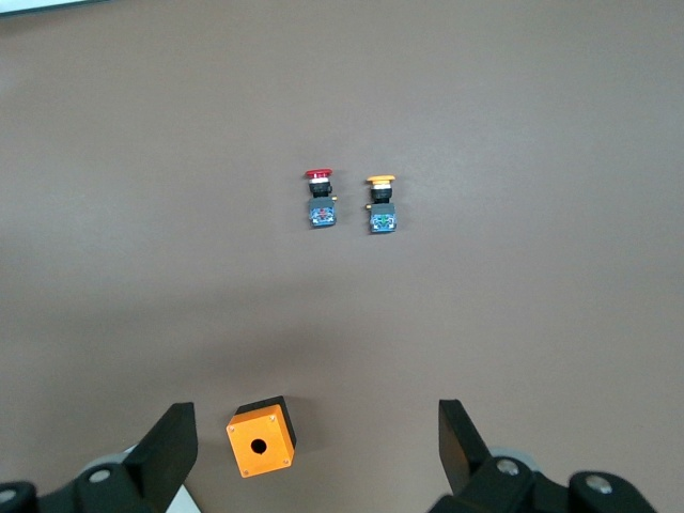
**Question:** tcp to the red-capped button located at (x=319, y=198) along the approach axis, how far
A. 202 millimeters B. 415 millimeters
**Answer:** B

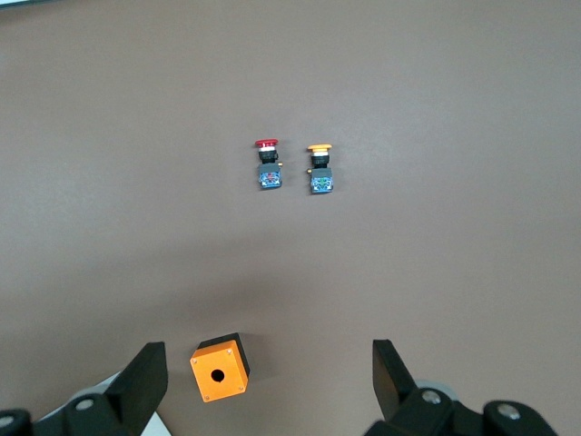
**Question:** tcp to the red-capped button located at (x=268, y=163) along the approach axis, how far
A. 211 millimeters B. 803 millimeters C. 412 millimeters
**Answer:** C

